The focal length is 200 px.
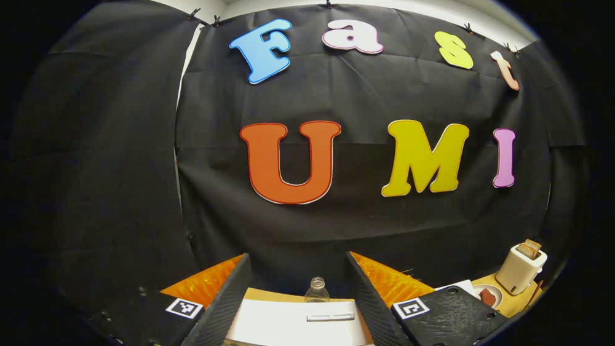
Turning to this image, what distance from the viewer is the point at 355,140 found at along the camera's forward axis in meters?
0.581

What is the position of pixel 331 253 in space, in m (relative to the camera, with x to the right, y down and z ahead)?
(0.081, 0.307, 0.607)

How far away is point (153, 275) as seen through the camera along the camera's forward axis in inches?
17.39

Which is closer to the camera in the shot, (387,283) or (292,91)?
(387,283)

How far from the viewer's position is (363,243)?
601mm

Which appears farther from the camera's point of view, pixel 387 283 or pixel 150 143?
pixel 150 143

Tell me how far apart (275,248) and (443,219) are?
2.013ft

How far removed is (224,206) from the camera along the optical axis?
2.026ft

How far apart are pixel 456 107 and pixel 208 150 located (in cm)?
89.5

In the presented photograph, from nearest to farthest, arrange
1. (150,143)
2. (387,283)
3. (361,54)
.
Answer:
1. (387,283)
2. (150,143)
3. (361,54)

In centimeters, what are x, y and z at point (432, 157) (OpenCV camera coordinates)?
(40.9, -6.2, 55.3)

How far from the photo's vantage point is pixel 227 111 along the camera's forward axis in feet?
2.043

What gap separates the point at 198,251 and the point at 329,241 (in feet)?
1.693

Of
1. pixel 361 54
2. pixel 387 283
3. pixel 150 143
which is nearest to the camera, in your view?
pixel 387 283

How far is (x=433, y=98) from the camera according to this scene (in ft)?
1.716

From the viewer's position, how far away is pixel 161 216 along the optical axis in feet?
1.737

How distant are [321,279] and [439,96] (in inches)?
28.58

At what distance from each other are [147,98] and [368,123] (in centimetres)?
74.6

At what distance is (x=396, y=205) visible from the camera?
1.934ft

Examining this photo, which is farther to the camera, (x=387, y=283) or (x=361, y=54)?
(x=361, y=54)

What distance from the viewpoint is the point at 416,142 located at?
0.553m

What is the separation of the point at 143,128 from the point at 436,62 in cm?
106.0

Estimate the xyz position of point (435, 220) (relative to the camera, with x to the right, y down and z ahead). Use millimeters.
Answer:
(457, 188, 577)
